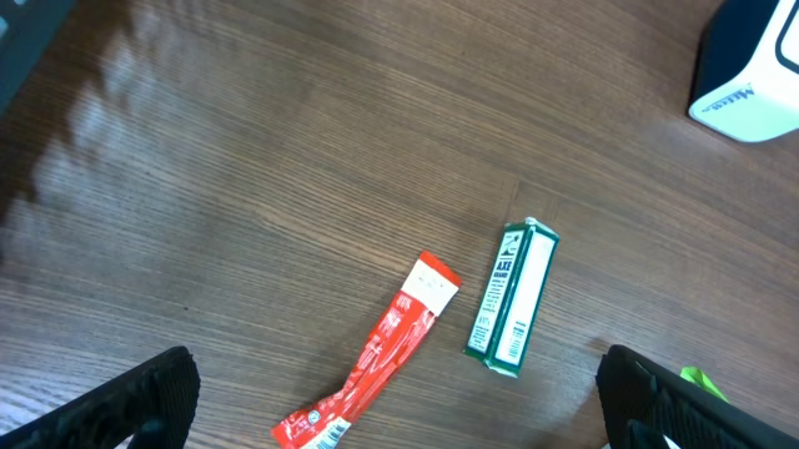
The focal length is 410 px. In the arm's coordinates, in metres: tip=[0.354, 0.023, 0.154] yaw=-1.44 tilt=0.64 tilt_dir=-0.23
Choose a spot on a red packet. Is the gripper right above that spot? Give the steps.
Red packet: pixel (315, 425)
Spot straight below the gripper: (329, 313)
Gap right in the image ≈ -0.007 m
Gap up in the image ≈ -0.065 m
Image right, in the arm's axes = (cos(yaw), sin(yaw)) = (cos(-1.44), sin(-1.44)) = (0.130, -0.991)
Image up, in the arm's axes = (-sin(yaw), cos(yaw)) = (0.991, 0.130)
Move = gap right · image right + gap up · image up = -0.007 · (0.130, -0.991) + (-0.065) · (0.991, 0.130) = (-0.065, -0.002) m
Goal = tip + move = (0.354, 0.023) + (-0.065, -0.002) = (0.289, 0.021) m
Distance to move = √((-0.065)² + (-0.002)²) = 0.065 m
Lined up (within 0.02 m)? 0.065 ≥ 0.02, so no
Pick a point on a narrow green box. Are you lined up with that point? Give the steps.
Narrow green box: pixel (522, 262)
Spot straight below the gripper: (329, 313)
Gap right in the image ≈ 0.119 m
Gap up in the image ≈ 0.034 m
Image right, in the arm's axes = (cos(yaw), sin(yaw)) = (cos(-1.44), sin(-1.44)) = (0.130, -0.991)
Image up, in the arm's axes = (-sin(yaw), cos(yaw)) = (0.991, 0.130)
Move = gap right · image right + gap up · image up = 0.119 · (0.130, -0.991) + 0.034 · (0.991, 0.130) = (0.049, -0.114) m
Goal = tip + move = (0.354, 0.023) + (0.049, -0.114) = (0.403, -0.091) m
Distance to move = √(0.049² + (-0.114)²) = 0.124 m
Lined up (within 0.02 m)? 0.124 ≥ 0.02, so no
